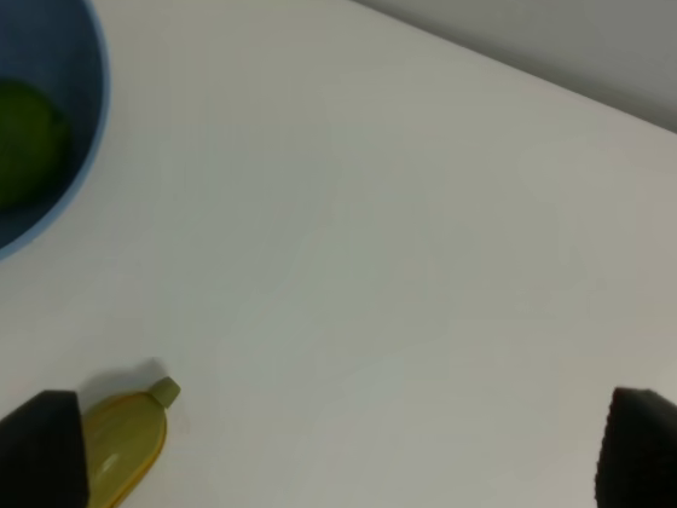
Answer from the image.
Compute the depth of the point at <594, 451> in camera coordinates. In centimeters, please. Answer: 48.4 cm.
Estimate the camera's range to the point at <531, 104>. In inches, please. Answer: 20.2 in.
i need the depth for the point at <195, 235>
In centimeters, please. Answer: 45.3 cm.
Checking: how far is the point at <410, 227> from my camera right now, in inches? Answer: 19.0 in.
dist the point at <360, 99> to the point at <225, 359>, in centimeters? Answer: 19.1 cm.
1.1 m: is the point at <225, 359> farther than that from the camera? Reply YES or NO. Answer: NO.
